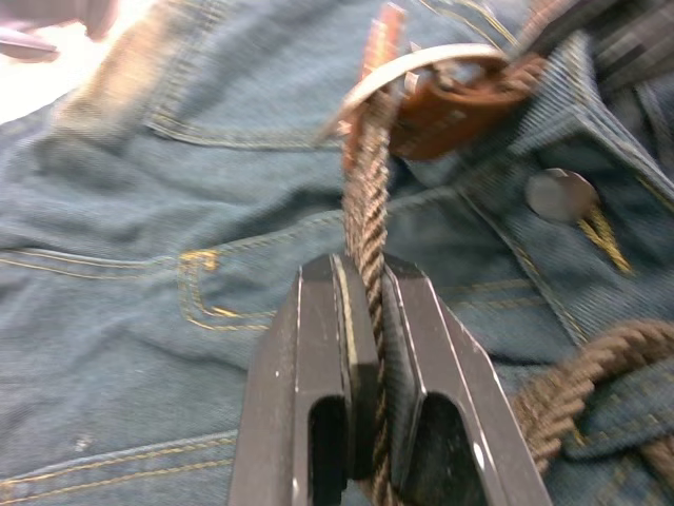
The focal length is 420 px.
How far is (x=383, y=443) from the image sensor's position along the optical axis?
6.6 cm

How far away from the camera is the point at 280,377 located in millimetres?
60

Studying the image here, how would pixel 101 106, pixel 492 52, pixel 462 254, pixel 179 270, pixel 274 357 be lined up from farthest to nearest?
1. pixel 101 106
2. pixel 179 270
3. pixel 462 254
4. pixel 492 52
5. pixel 274 357

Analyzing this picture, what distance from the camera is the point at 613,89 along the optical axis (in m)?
0.105

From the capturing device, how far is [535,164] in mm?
115

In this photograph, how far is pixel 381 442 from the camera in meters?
0.066

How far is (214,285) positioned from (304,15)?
18.4cm

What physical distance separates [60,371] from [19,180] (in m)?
0.112

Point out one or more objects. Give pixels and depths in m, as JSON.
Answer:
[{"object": "silver rectangular buckle", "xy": [421, 69], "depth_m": 0.089}, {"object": "metal button", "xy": [558, 193], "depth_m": 0.114}]

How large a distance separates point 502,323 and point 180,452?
113 mm

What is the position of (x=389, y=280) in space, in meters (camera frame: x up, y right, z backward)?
(-0.005, 0.010, -0.074)

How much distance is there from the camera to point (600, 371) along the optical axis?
0.097 m

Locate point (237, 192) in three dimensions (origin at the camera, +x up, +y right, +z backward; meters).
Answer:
(0.027, -0.045, -0.196)

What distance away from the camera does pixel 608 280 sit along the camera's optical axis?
0.356 feet

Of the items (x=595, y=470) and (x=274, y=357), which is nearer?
(x=274, y=357)

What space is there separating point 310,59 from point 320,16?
3.7 centimetres

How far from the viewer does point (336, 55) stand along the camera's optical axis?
0.238 m

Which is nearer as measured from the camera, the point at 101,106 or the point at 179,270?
the point at 179,270
